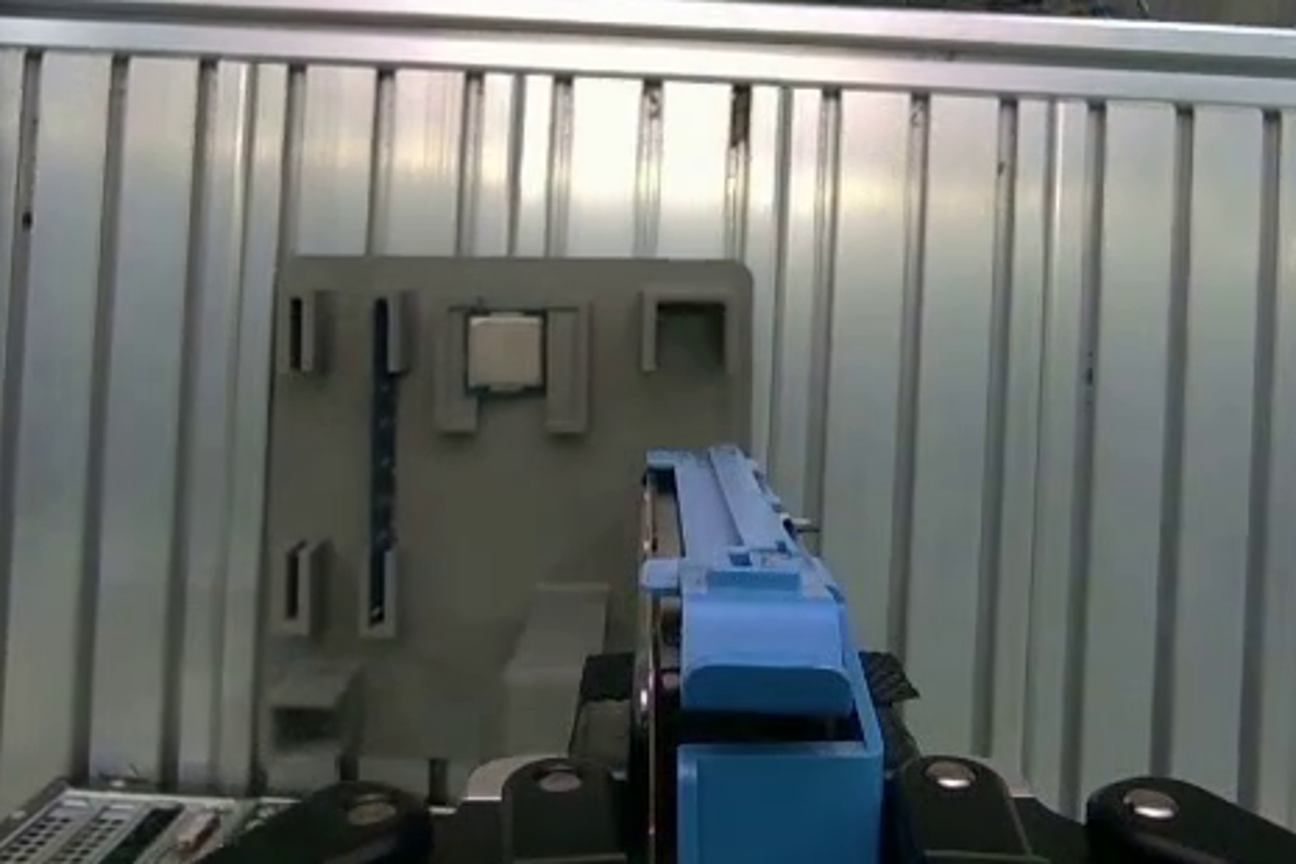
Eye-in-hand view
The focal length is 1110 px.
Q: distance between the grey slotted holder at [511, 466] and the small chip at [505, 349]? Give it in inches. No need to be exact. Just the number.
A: 2
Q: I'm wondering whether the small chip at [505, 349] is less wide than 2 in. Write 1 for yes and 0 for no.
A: 1
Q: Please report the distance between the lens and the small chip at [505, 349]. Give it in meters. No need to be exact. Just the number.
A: 0.48
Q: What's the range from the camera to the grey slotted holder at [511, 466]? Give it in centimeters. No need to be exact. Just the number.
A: 48
